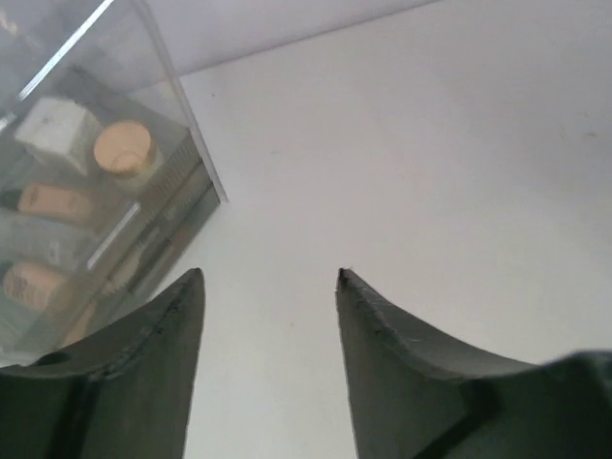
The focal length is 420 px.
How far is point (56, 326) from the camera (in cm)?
36.0
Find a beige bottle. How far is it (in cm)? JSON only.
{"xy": [128, 154], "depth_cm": 38.8}
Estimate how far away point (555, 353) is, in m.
0.44
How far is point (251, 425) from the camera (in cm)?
43.5
